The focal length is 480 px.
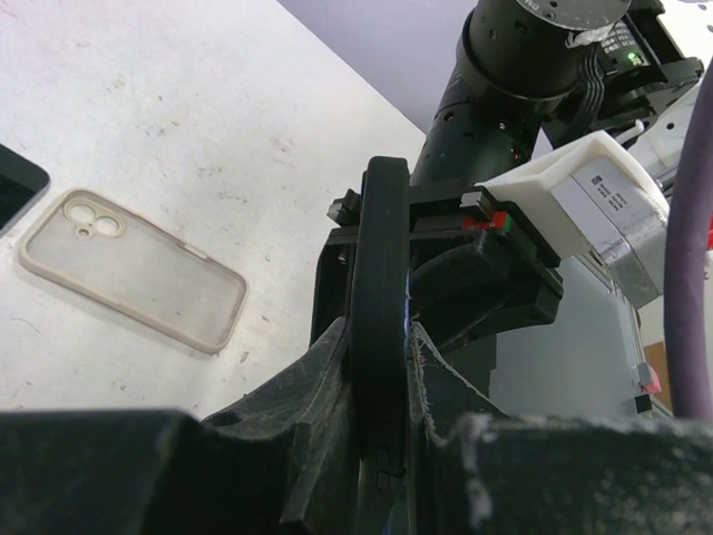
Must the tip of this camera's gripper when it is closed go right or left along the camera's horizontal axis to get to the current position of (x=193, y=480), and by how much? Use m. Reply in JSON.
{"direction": "left", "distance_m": 0.021}

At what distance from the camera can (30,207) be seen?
35.3cm

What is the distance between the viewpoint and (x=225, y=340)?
0.391 metres

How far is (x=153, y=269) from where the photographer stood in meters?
0.386

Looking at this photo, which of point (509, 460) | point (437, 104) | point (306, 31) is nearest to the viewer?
point (509, 460)

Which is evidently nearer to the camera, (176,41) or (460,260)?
(460,260)

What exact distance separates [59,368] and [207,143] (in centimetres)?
25.4

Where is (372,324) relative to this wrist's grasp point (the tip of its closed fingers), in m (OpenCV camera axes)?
(-0.005, -0.007, -0.050)

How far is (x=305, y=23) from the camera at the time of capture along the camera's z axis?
2.455ft

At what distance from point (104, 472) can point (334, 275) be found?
21.5 centimetres

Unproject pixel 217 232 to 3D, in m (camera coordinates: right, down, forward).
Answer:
(-0.123, -0.031, 0.443)

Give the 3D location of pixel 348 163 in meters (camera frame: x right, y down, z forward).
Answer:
(-0.009, -0.131, 0.614)

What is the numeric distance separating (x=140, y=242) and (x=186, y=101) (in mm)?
179

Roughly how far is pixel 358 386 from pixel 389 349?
0.034 feet

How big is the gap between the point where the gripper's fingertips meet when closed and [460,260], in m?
0.052

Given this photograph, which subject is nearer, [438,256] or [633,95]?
[438,256]

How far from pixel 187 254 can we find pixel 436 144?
0.827ft

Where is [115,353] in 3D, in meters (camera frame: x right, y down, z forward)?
(-0.164, 0.059, 0.343)

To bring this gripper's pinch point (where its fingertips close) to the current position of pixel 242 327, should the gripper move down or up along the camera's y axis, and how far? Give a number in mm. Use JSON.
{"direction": "down", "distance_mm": 31}

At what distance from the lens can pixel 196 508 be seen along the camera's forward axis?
4.0 cm

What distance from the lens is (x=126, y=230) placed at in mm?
388

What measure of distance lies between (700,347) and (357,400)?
0.227 feet

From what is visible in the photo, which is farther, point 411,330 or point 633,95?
point 633,95

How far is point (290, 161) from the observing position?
0.548 m

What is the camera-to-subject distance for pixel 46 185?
1.199 feet

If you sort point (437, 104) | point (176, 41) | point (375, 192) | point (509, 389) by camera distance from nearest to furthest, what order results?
point (375, 192)
point (176, 41)
point (509, 389)
point (437, 104)

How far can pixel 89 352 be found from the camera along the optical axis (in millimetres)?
334
